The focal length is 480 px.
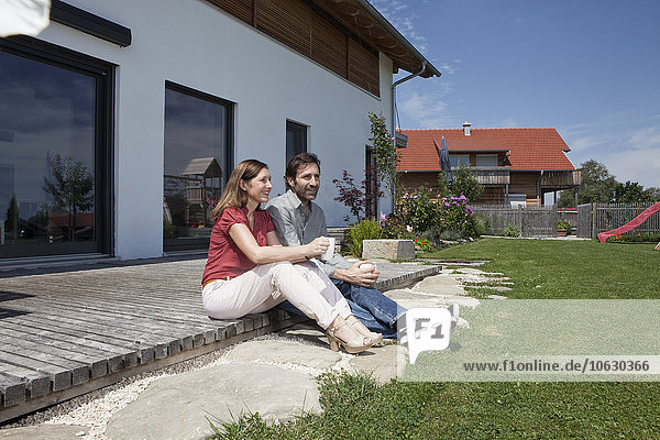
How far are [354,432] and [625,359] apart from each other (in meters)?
1.52

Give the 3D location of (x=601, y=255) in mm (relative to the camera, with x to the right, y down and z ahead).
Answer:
(5126, 676, 9109)

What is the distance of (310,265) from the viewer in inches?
105

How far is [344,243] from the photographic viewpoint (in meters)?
8.96

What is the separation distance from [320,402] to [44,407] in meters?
1.00

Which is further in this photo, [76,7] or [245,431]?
[76,7]

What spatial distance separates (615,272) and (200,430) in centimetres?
607

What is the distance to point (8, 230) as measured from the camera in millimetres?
4648

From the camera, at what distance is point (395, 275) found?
451 centimetres

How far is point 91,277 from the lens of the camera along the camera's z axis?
4.11 meters

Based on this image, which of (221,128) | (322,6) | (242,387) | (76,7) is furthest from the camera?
(322,6)

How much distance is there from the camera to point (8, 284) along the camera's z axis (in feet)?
12.1

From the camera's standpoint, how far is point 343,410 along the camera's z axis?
176 cm

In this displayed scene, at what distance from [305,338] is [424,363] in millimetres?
817

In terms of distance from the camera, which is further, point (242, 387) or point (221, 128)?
point (221, 128)

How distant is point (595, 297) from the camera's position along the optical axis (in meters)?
4.11

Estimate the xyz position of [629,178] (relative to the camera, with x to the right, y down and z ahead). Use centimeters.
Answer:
(1684, -232, 2708)

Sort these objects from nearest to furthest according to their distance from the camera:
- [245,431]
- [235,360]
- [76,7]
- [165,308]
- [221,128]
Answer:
[245,431]
[235,360]
[165,308]
[76,7]
[221,128]

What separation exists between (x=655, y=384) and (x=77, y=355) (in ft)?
7.76

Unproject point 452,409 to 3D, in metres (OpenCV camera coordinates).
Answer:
(0.45, 0.70, 1.78)

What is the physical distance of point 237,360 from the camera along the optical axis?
2.40 meters

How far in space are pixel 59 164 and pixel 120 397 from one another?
3977 mm
